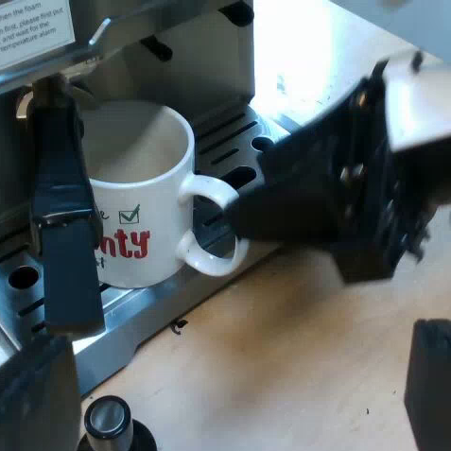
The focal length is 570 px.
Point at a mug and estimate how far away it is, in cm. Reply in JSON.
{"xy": [139, 144], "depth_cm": 36.2}
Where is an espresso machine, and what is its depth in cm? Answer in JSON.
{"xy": [180, 56], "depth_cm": 43.6}
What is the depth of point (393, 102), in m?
0.234
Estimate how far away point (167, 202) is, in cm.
32.9
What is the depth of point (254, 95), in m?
0.531
